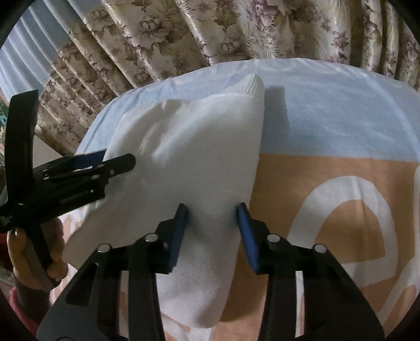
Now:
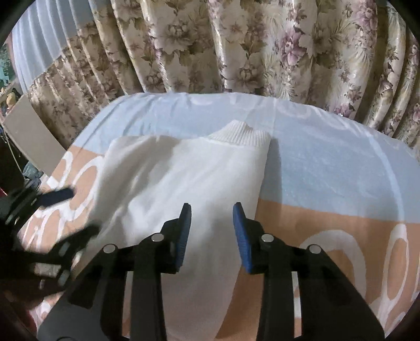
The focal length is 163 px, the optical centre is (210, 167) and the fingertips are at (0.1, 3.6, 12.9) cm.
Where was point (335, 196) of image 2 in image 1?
[340, 139]
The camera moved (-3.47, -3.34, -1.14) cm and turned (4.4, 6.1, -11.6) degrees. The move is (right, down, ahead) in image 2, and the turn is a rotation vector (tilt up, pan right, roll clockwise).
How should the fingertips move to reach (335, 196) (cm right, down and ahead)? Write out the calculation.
Match in image 1: (340, 139)
Lens distortion: too large to triangulate
Estimated depth ≈ 17.9 cm
Right of the camera ≈ 18.0 cm
Down from the camera ≈ 4.2 cm
From the fingertips = (right, down, depth) - fingertips = (18.0, 4.2, 17.9) - (0.1, 3.6, 12.9) = (17.9, 0.6, 5.0) cm
Would the fingertips close on that exact spot? no
